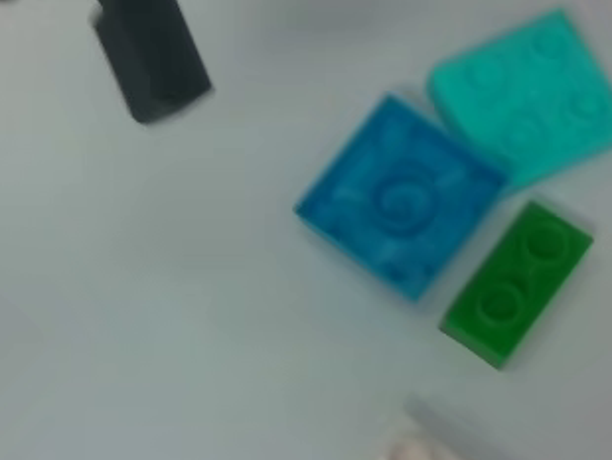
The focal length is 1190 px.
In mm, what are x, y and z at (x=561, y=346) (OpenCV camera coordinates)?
(52, 24, 253)

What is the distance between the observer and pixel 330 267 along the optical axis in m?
0.26

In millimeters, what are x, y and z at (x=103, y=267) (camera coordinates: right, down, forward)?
(-44, 8, 258)

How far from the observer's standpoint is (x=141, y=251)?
259mm

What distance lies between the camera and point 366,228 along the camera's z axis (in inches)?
9.94

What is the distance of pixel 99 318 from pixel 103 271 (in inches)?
0.42

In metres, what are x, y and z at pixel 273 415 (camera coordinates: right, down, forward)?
(-0.007, 0.039, 0.247)

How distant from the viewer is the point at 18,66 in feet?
0.90

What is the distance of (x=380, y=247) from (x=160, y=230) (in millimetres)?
48

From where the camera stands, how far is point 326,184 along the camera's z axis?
25.3 cm

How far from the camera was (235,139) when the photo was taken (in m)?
0.27

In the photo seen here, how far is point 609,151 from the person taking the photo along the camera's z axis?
26.6cm

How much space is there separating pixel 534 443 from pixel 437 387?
0.02 metres

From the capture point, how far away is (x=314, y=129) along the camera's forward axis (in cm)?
26.8

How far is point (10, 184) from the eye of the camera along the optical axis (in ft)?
0.87

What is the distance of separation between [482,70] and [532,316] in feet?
0.18
